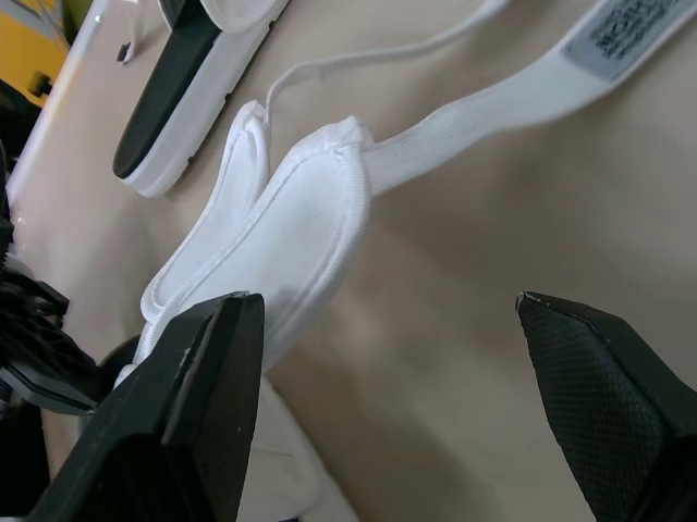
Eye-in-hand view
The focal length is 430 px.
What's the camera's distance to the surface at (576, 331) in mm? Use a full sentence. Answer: In camera coordinates, the surface at (576, 331) has a depth of 75 millimetres.
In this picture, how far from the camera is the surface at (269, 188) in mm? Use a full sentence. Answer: The z-distance from the camera to the surface at (269, 188) is 127 millimetres.
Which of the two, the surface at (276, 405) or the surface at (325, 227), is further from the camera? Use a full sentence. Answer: In terms of distance to the camera, between the surface at (276, 405) and the surface at (325, 227) the larger belongs to the surface at (276, 405).
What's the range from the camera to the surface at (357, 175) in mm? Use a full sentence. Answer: From the lens, the surface at (357, 175) is about 101 millimetres away.
